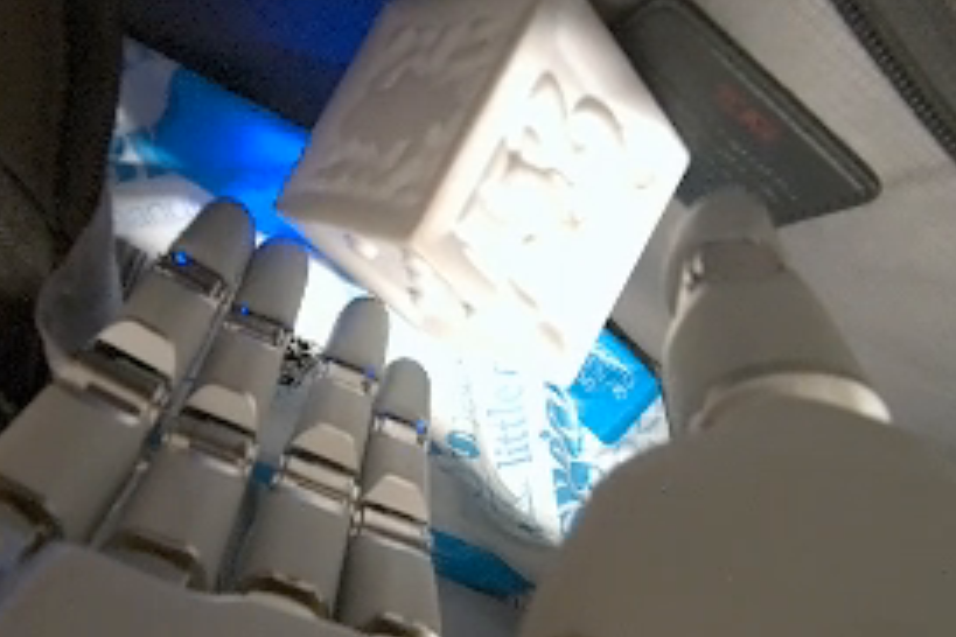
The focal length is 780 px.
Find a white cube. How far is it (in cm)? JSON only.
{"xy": [492, 148], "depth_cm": 13.3}
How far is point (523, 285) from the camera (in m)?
0.142
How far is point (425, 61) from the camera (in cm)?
14.4
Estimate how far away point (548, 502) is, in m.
0.279
